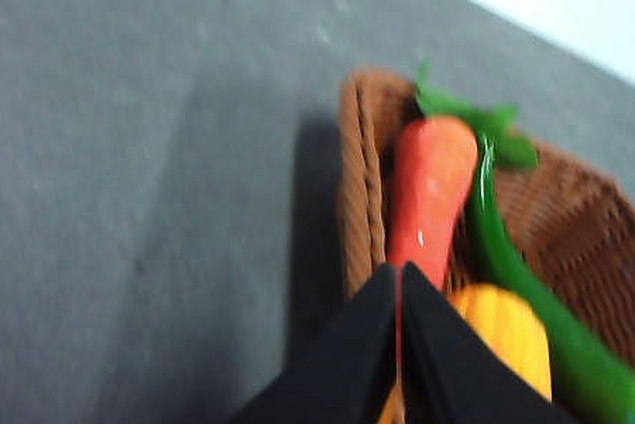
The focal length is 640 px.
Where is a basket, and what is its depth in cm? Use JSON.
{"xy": [600, 253], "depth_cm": 37.4}
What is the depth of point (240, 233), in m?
0.291
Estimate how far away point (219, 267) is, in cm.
27.1
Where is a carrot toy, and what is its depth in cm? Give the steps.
Position in the image: (431, 188)
Endpoints: (392, 191), (462, 207)
Size in pixels = √((462 - 392)² + (207 - 191)²) = 72 px
Physical size ≈ 3.4 cm
Distance from the camera = focal length · physical size / size in pixels = 640 · 3.4 / 72 = 30.2 cm
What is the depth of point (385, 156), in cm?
34.4
